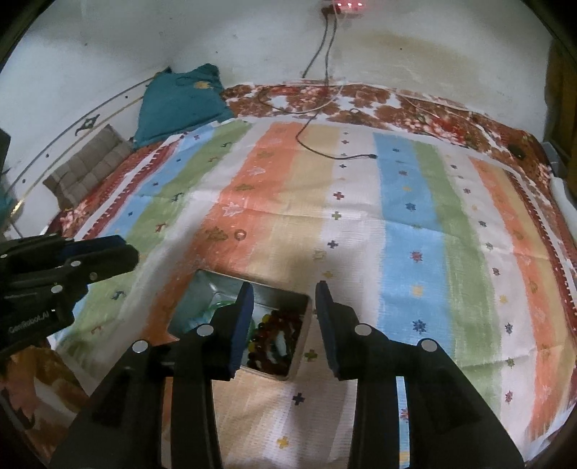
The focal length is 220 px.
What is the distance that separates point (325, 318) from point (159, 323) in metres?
0.267

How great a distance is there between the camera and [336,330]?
8.0 centimetres

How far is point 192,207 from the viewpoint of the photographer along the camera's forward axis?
16.23 inches

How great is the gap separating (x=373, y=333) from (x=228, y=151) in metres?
0.580

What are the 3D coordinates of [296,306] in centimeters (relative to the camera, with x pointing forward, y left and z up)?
(24.5, -1.0, -8.1)

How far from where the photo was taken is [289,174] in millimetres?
466

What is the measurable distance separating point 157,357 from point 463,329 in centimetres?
34.9

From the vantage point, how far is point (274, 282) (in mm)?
306

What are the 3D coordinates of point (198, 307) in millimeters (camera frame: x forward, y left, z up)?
(255, 113, -91)

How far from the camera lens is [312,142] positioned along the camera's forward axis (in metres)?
0.548

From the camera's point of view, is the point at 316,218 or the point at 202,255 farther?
the point at 316,218

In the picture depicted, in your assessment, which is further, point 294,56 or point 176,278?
point 294,56

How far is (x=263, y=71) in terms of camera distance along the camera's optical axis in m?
0.846

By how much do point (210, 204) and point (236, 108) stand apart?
22.77 inches

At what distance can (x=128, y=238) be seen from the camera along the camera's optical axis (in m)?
0.380

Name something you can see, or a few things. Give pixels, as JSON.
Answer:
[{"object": "multicoloured bead bracelet", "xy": [278, 336]}]

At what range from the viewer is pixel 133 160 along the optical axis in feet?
2.001

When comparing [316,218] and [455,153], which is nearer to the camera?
[316,218]
